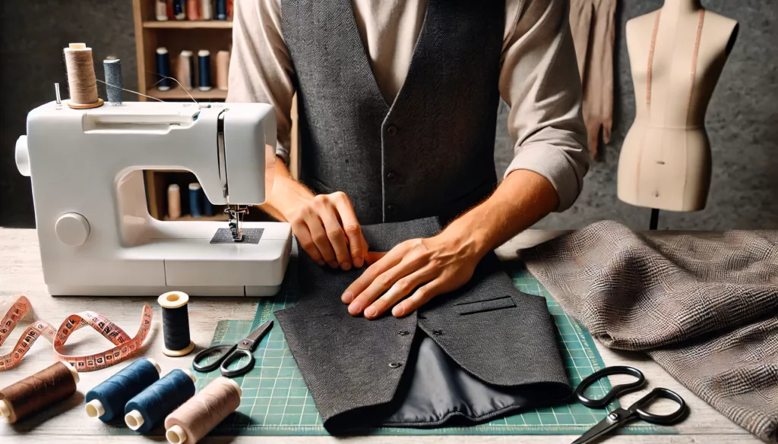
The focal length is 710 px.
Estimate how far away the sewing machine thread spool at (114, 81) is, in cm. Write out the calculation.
Edges: (111, 58), (116, 105)
Real size parallel to the image plane ≈ 8.8 cm
Apparent size = sqrt((116 - 111)^2 + (105 - 58)^2) = 47 px
Depth = focal length * real size / apparent size = 710 * 8.8 / 47 = 132.9 cm
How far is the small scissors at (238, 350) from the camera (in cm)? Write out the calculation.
Edges: (192, 362), (272, 326)
Real size parallel to the image plane ≈ 14.8 cm
Apparent size = sqrt((272 - 192)^2 + (362 - 326)^2) = 88 px
Depth = focal length * real size / apparent size = 710 * 14.8 / 88 = 119.4 cm
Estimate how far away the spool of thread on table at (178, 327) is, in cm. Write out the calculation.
Edges: (173, 290), (179, 356)
Real size parallel to the image plane ≈ 11.1 cm
Apparent size = sqrt((179 - 173)^2 + (356 - 290)^2) = 66 px
Depth = focal length * real size / apparent size = 710 * 11.1 / 66 = 119.4 cm
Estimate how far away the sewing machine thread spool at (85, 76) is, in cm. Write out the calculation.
Edges: (80, 43), (85, 108)
Real size parallel to the image plane ≈ 12.3 cm
Apparent size = sqrt((85 - 80)^2 + (108 - 43)^2) = 65 px
Depth = focal length * real size / apparent size = 710 * 12.3 / 65 = 134.4 cm
